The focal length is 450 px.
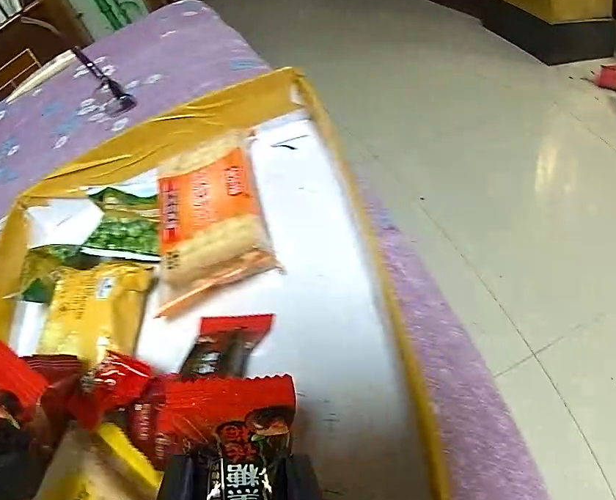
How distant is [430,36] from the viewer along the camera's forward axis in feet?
6.514

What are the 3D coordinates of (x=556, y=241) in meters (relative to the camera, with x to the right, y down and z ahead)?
(0.696, -0.058, 1.135)

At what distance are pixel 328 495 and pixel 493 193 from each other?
1.295m

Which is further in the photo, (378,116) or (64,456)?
(378,116)

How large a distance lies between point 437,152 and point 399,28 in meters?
1.043

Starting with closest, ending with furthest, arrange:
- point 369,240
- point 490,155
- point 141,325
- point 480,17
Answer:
point 369,240 → point 141,325 → point 490,155 → point 480,17

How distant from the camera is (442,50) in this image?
1873mm

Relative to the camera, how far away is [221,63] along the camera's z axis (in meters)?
0.427

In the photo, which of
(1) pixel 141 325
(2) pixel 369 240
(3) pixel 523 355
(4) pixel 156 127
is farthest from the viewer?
(3) pixel 523 355

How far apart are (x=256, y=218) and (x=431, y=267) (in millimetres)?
1013

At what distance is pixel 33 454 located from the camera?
11.4cm

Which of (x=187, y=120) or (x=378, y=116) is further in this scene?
(x=378, y=116)

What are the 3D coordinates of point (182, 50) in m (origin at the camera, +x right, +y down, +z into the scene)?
(-0.135, -0.241, 0.481)

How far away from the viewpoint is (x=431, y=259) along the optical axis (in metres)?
1.185

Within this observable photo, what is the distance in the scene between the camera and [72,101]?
1.625ft

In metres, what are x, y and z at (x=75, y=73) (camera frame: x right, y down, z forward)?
(-0.317, -0.274, 0.558)

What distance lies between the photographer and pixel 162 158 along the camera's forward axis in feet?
0.992

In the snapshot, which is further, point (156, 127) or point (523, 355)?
point (523, 355)

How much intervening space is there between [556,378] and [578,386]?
0.060 m

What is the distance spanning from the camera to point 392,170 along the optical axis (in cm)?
143.3

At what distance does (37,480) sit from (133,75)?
48.1 centimetres

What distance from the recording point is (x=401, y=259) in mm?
219

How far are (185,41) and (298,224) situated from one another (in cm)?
38.9
